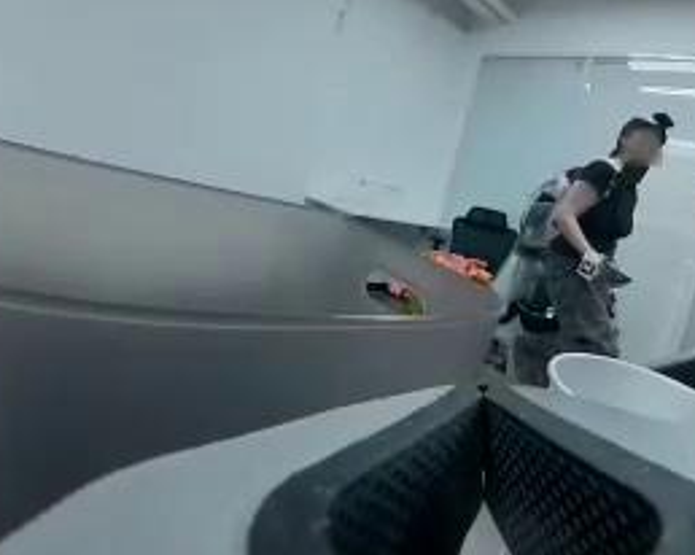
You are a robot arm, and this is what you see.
- How far is point column 286, row 33 from me, looking through this camera? (Unit: feet) Round it. Format: JSON
- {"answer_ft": 8}
- In terms of distance from the camera, does point column 448, row 173 exceed point column 693, row 82? Format: JSON
- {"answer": true}
- From where the camera is, is point column 443, row 6 the more distant one compared to point column 133, row 17? Format: JSON
- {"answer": true}
- Can you see whether point column 631, row 262 or point column 432, row 49 is farther from the camera? Format: JSON
- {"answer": "point column 432, row 49"}
